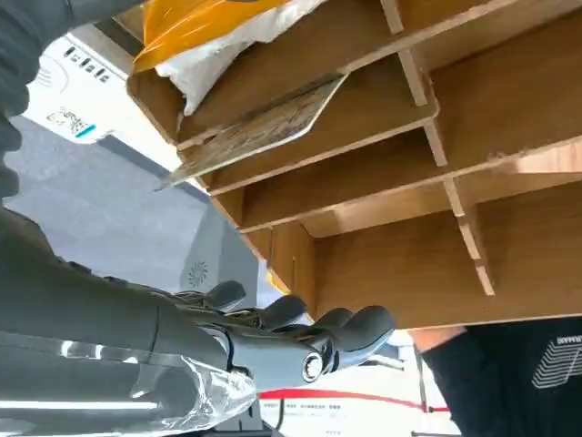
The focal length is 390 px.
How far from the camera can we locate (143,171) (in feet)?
5.717

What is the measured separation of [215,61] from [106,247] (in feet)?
8.760

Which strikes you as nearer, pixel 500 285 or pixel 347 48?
pixel 347 48

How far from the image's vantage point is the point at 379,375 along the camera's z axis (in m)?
5.360

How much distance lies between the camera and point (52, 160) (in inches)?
65.86

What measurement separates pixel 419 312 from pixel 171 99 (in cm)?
15.9

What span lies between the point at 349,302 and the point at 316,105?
145 millimetres

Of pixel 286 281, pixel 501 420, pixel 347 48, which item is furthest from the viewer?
pixel 501 420

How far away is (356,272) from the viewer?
232mm

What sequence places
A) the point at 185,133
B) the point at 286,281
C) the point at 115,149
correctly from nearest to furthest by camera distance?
the point at 185,133 → the point at 286,281 → the point at 115,149

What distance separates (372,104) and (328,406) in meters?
5.860

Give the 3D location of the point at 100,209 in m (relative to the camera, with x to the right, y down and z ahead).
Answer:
(-1.021, -0.047, 2.072)

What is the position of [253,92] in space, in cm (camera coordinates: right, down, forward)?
(-1.4, -4.8, 14.9)

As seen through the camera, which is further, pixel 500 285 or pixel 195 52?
pixel 500 285

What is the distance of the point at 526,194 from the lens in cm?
19.9

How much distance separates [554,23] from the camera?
0.148 meters

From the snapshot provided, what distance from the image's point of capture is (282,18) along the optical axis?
0.142m

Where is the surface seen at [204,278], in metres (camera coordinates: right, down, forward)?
(-0.291, 0.199, 1.311)

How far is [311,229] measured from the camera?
0.250 metres

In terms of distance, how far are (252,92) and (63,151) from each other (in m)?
1.749

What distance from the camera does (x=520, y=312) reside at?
0.591ft

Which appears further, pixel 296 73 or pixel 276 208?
pixel 276 208

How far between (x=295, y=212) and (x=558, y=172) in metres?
0.125
